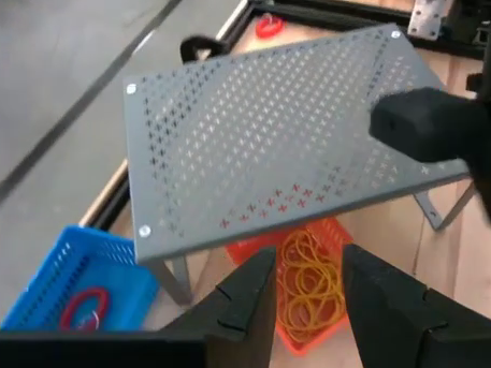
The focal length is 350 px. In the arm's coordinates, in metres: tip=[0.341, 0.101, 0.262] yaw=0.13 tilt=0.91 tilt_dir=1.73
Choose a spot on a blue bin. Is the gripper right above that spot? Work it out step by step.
Blue bin: pixel (69, 292)
Going straight down, the gripper lands at: (299, 356)
Offset right in the image: about -0.244 m
Offset up in the image: about 0.068 m
Image right, in the arm's axes = (cos(yaw), sin(yaw)) = (cos(0.13), sin(0.13)) = (0.992, 0.130)
Image up, in the arm's axes = (-sin(yaw), cos(yaw)) = (-0.130, 0.992)
Move = offset right * image right + offset up * image up = -0.244 * (0.992, 0.130) + 0.068 * (-0.130, 0.992) = (-0.251, 0.036) m
New position = tip + move = (0.341, 0.101) + (-0.251, 0.036) = (0.090, 0.137) m
Distance to move = sqrt((-0.251)^2 + 0.036^2) = 0.254 m
Lined up (within 0.02 m)? 0.254 >= 0.02, so no
